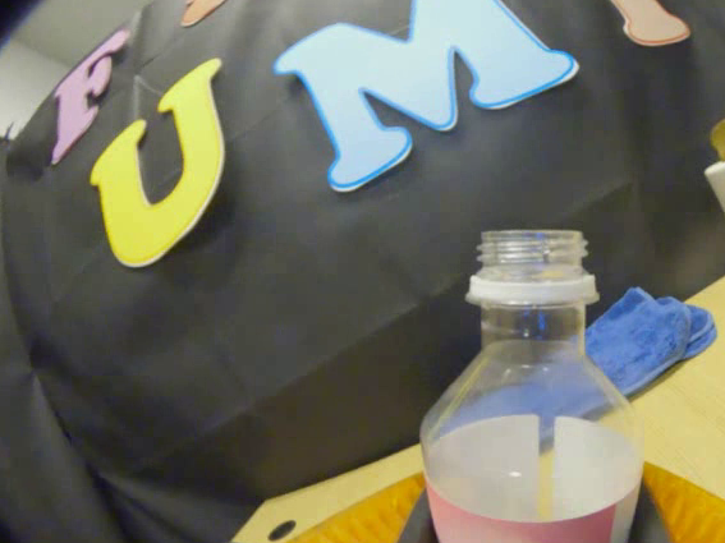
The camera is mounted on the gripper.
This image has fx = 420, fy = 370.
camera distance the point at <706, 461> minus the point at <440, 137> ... -33.0 cm
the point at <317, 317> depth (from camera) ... 56.0 cm
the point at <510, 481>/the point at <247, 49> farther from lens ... The point at <247, 49>
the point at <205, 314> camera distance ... 61.7 cm
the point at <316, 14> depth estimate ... 55.2 cm
